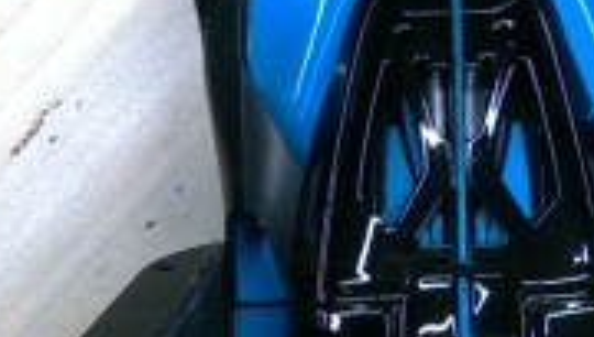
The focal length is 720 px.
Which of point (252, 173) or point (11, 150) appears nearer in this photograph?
point (252, 173)

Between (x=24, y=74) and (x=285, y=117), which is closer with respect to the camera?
(x=285, y=117)

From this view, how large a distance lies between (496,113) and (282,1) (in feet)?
0.088

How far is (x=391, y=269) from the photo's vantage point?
0.253ft

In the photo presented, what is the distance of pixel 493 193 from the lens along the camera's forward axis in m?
0.077

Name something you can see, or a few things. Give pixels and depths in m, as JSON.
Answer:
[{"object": "glossy blue-and-black plastic toy car", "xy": [457, 259], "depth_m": 0.075}]

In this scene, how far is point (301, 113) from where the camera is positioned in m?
0.081

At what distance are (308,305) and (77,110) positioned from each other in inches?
2.71

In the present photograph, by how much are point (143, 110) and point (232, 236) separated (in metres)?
0.052

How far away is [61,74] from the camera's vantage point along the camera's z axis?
0.132 metres

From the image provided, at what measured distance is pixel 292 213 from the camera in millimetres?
81

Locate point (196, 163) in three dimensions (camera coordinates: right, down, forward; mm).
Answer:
(-17, -1, 126)

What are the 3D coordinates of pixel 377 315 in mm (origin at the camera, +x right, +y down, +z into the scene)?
(9, 16, 76)

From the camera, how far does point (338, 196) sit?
0.080m

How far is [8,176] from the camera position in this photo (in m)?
0.131

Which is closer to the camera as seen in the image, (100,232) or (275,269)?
(275,269)

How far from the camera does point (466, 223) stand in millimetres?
76
